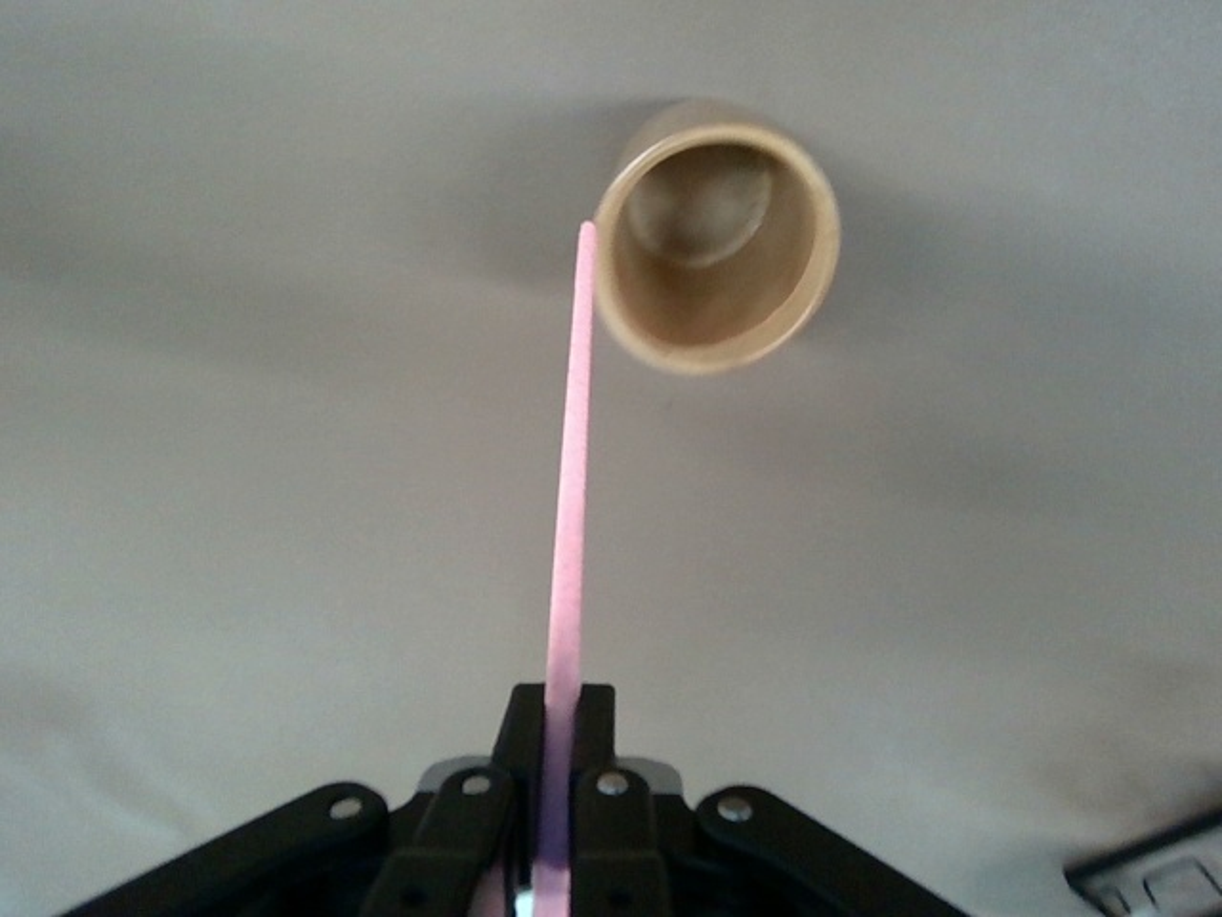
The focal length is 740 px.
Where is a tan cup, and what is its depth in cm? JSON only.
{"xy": [718, 220], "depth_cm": 35.2}
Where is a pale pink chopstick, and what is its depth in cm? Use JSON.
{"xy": [548, 883], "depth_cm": 12.8}
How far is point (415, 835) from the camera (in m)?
0.108
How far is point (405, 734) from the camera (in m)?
0.563
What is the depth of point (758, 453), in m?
0.422
